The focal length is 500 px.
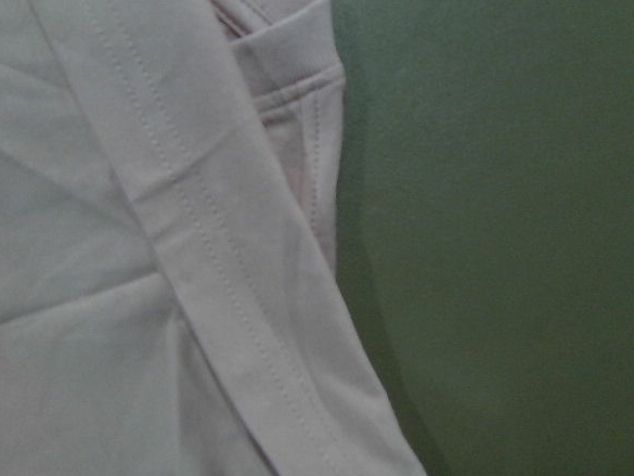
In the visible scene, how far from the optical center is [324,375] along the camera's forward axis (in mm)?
141

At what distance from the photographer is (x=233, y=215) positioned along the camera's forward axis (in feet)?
0.452

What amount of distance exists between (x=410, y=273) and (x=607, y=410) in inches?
2.90

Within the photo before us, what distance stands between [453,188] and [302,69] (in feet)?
0.179

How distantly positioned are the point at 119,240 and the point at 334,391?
0.073 m

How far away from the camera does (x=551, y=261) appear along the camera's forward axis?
0.149 meters

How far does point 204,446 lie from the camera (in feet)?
0.466

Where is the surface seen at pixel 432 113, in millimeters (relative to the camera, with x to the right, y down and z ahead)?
(33, -36, 145)

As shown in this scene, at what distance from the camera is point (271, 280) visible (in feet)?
0.456

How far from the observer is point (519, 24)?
145mm

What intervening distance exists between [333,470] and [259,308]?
0.162ft

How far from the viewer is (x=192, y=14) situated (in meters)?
0.133

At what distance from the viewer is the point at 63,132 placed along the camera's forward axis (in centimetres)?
13.5

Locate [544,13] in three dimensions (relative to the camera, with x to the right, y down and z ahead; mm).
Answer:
(66, -65, 146)

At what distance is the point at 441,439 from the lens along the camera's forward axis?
0.489ft

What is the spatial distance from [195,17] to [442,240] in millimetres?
92

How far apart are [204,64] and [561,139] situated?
10.5cm

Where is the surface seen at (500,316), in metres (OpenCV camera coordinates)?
(0.054, 0.023, 0.149)
